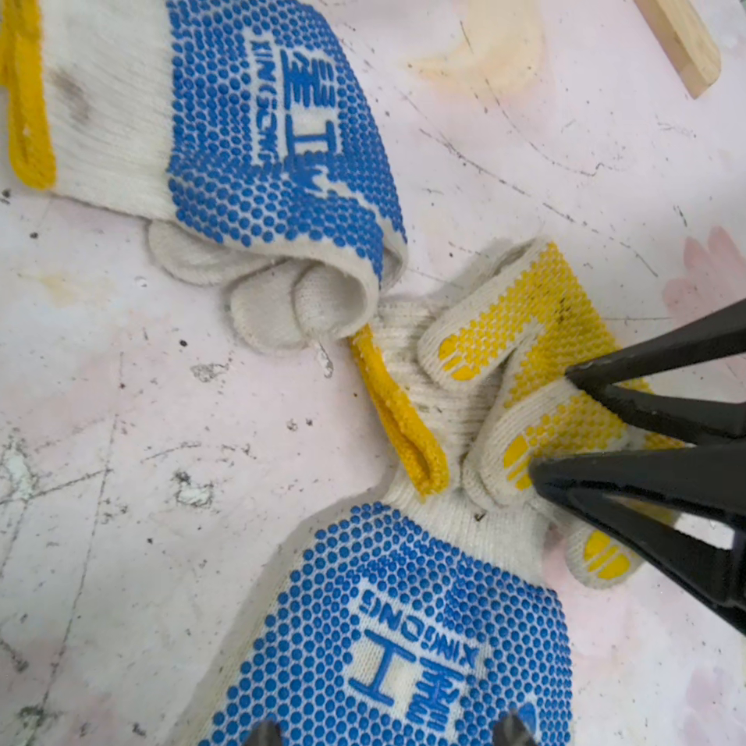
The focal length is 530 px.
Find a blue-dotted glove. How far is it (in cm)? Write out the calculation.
Location: (187, 108)
Edges: (17, 173), (389, 173)
Size in pixels = 389 - 17 = 372 px
True size ~ 11.4 cm
Distance from the camera = focal length * true size / size in pixels = 530 * 11.4 / 372 = 16.2 cm
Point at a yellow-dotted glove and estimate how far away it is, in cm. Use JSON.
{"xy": [525, 325], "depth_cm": 21.1}
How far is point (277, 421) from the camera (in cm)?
17.8
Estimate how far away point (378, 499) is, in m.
0.187
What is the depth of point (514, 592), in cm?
19.0
